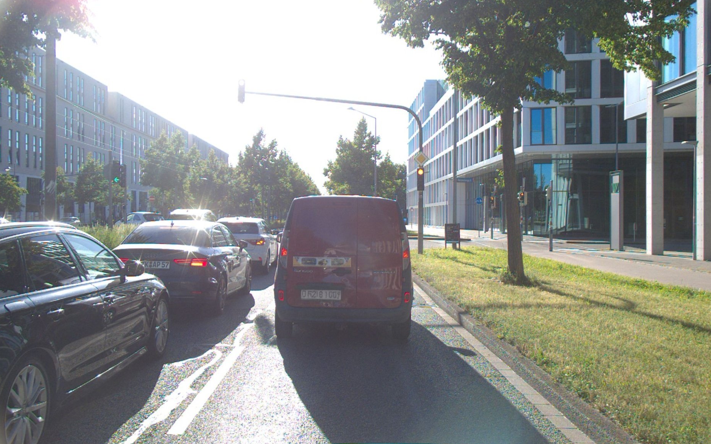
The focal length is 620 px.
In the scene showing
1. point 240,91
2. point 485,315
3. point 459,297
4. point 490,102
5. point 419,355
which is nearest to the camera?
point 419,355

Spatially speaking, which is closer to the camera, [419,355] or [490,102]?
[419,355]

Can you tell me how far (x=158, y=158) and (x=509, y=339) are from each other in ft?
214

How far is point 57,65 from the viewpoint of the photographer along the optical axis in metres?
18.5

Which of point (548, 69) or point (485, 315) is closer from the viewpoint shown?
point (485, 315)

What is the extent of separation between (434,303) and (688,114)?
27.2 metres

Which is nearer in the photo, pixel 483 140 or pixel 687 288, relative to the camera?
pixel 687 288

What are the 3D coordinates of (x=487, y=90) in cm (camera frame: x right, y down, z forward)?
(291, -278, 1360)

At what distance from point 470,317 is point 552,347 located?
2422 mm

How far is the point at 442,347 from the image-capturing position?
759cm

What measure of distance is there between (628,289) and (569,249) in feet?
67.7

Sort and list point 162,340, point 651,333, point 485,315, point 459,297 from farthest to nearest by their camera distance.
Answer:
1. point 459,297
2. point 485,315
3. point 651,333
4. point 162,340

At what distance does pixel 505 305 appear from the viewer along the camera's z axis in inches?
385

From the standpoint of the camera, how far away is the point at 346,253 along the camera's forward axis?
745 centimetres

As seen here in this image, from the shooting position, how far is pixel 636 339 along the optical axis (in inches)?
293

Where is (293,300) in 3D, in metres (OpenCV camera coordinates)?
(-0.75, 0.91, 7.47)

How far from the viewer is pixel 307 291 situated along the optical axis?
24.5ft

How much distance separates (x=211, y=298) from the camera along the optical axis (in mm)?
9161

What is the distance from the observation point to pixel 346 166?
218ft

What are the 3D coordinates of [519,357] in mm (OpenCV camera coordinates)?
(1738, 1364, 6538)

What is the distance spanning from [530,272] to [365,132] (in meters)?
52.8

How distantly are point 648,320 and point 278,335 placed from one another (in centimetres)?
513

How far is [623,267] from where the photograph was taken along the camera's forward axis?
2128cm
